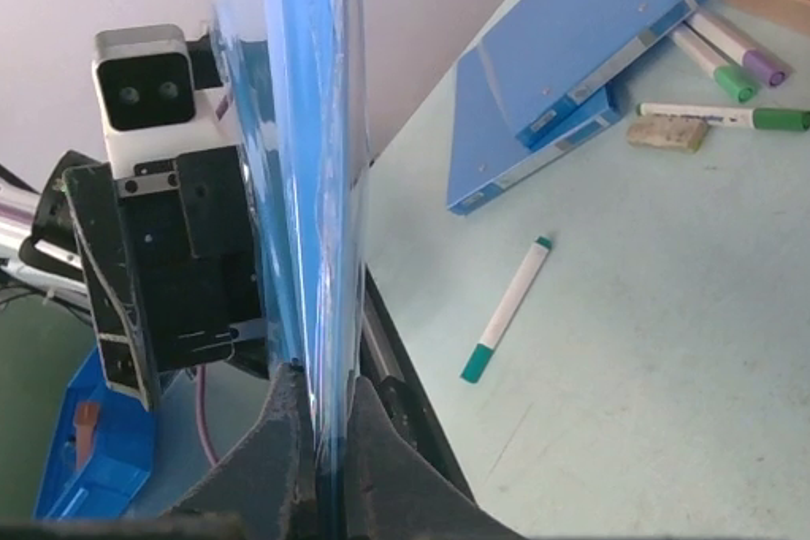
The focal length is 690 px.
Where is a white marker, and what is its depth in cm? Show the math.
Pixel: (523, 279)
Edge pixels: (467, 381), (545, 238)
Span in the image = sqrt((545 - 467)^2 + (381 - 238)^2) = 163 px
True span ≈ 12.3 cm
Distance from the camera = focal length * true span / span in the image = 690 * 12.3 / 163 = 52.1 cm
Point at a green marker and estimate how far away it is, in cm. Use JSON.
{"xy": [733, 81], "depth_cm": 43.5}
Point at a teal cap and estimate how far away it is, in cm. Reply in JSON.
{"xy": [471, 374], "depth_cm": 52.0}
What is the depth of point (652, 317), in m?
0.422
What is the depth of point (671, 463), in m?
0.375
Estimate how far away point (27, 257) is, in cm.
50.1
